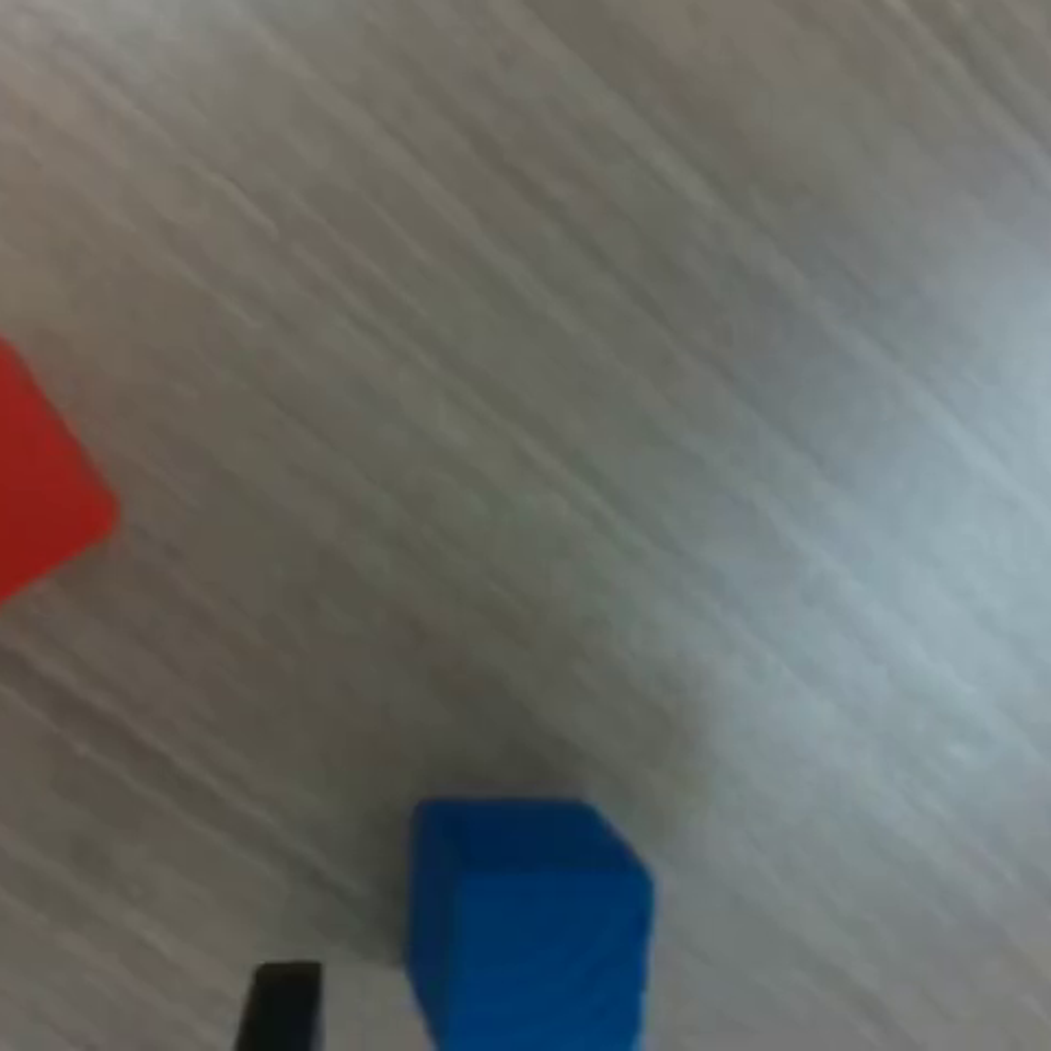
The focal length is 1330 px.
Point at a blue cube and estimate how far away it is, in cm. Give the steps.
Pixel: (530, 896)
Endpoints: (410, 925), (651, 925)
Size in the image = 651 - 410 = 241 px
Actual size ≈ 3.2 cm
Depth = focal length · actual size / size in the image = 1330 · 3.2 / 241 = 17.7 cm
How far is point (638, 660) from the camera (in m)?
0.187
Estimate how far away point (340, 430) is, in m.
0.174
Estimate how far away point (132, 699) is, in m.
0.174
